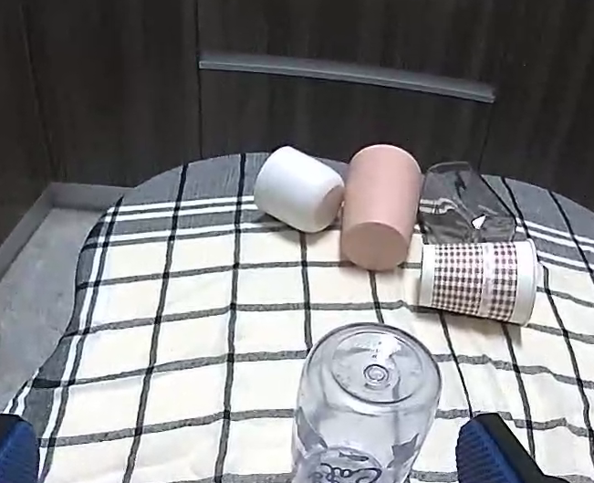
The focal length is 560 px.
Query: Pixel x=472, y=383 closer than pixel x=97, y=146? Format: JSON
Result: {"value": true}
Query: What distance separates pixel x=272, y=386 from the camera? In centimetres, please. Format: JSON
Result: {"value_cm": 39.2}
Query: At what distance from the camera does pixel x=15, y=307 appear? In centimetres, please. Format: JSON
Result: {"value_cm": 107.4}
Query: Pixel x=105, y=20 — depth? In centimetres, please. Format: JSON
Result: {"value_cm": 102.1}
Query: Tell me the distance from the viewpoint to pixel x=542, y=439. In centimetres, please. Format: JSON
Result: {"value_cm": 36.5}
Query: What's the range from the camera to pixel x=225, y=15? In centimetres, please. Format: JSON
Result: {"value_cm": 100.2}
